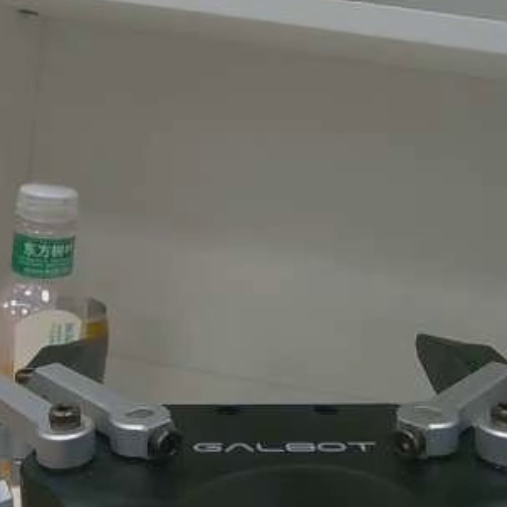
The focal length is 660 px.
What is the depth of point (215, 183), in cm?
64.1
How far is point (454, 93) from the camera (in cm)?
60.7
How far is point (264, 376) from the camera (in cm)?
66.7
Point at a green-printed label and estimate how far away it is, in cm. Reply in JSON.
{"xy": [37, 257], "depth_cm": 43.5}
